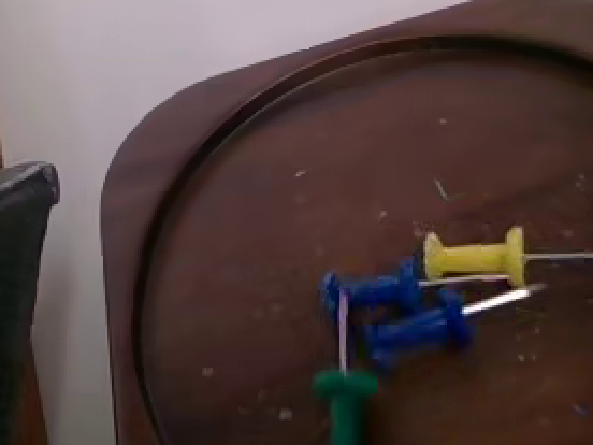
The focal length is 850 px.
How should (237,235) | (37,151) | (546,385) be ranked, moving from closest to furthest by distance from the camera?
(546,385) < (237,235) < (37,151)

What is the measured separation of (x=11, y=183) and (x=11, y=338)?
0.66 inches

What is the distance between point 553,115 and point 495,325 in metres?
0.037

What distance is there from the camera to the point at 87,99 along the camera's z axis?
0.525ft

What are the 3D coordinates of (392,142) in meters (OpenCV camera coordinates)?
(0.015, -0.013, 0.137)

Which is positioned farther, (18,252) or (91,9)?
(91,9)

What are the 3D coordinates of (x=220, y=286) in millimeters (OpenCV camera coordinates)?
(-12, 10, 128)

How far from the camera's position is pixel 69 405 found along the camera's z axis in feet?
0.411

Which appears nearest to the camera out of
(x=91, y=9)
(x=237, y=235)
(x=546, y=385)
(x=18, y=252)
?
(x=18, y=252)

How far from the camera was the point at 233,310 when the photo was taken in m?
0.125

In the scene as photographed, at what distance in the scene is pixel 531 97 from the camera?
136 mm

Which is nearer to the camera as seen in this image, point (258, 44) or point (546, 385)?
point (546, 385)

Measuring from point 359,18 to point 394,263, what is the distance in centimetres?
5.9

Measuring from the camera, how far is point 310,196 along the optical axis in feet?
0.440

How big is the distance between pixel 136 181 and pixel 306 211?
30 millimetres

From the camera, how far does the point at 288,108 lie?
0.147m

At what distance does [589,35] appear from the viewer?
0.468 feet

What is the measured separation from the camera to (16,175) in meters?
0.094

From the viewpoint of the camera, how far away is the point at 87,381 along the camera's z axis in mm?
127

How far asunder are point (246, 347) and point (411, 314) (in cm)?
2.4

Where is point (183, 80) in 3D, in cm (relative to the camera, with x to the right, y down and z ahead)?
(-2.1, -2.7, 15.9)

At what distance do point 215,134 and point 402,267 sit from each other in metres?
0.042

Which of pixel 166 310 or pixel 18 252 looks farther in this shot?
pixel 166 310
